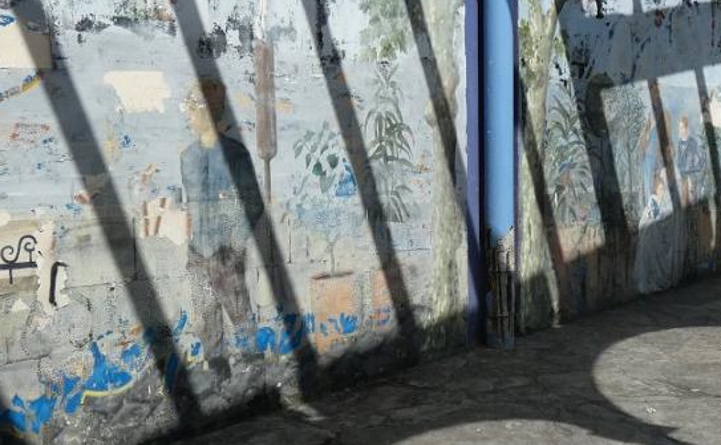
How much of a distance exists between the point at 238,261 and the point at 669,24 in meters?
4.56

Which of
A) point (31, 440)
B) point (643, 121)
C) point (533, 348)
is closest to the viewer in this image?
point (31, 440)

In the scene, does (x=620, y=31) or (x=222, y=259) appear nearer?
(x=222, y=259)

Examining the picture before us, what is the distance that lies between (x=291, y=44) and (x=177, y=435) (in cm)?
195

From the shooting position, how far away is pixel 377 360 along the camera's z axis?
510cm

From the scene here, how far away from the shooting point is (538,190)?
5993 mm

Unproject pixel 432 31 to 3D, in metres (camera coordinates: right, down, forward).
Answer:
(0.44, -1.15, 5.19)

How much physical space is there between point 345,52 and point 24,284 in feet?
6.53

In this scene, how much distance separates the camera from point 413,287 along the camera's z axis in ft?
17.3

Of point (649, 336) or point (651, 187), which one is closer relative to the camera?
point (649, 336)

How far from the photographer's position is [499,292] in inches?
220

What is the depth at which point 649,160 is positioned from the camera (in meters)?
6.99

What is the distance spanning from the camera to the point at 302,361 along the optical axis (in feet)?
15.5

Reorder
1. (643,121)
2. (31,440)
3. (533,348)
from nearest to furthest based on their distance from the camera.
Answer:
(31,440)
(533,348)
(643,121)

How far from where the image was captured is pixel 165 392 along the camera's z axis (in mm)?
4196

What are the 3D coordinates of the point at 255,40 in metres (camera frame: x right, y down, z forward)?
(-0.51, -0.90, 4.34)

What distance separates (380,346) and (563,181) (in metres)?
1.99

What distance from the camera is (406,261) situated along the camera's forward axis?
17.1ft

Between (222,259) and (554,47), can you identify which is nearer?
(222,259)

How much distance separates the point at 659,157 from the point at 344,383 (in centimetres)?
364

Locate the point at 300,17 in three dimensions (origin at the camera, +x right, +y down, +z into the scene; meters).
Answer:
(-0.30, -1.06, 4.52)

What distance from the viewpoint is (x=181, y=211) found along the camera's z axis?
13.6 feet

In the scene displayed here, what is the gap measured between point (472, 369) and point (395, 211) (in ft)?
3.42
